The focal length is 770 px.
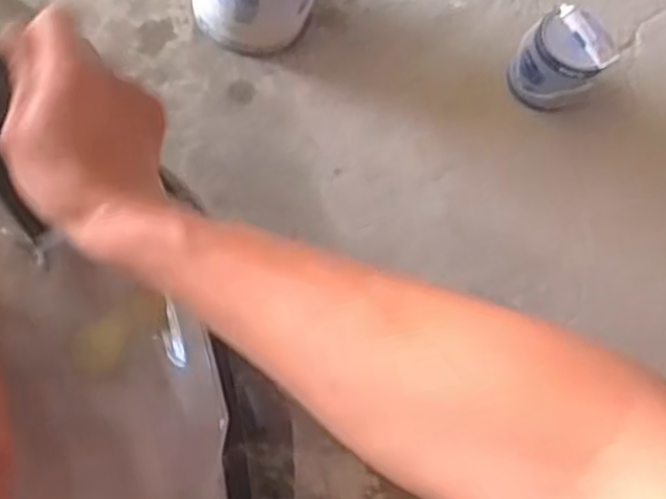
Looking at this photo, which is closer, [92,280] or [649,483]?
[649,483]

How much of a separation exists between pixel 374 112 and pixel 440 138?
0.510 ft

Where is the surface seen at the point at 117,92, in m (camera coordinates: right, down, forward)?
(-0.117, -0.085, 0.402)

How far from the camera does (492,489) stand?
317 mm

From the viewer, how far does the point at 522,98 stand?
5.905 ft

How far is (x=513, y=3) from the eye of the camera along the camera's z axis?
1.948 metres

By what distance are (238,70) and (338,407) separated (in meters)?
1.449

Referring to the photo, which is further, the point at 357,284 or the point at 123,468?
the point at 123,468

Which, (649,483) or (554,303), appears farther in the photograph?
(554,303)

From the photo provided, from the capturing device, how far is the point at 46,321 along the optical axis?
0.426 meters

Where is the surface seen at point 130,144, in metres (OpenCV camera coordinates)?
(-0.112, -0.058, 0.411)

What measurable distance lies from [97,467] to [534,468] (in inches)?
9.13

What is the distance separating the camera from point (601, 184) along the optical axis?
1806mm

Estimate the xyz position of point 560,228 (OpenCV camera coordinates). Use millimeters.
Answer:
(481, -48, 1755)

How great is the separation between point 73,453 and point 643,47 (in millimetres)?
1900

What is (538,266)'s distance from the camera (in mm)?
1729

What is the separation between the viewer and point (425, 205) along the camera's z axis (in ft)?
5.275

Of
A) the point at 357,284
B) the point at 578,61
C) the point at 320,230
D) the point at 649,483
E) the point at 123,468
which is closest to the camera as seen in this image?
the point at 649,483

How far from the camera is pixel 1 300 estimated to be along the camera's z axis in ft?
1.374

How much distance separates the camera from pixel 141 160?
1.385 feet

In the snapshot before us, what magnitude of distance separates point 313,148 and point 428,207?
26.5 centimetres

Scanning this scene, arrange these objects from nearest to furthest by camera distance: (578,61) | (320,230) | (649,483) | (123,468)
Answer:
(649,483) < (123,468) < (320,230) < (578,61)

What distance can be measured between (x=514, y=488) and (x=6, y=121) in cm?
30.8
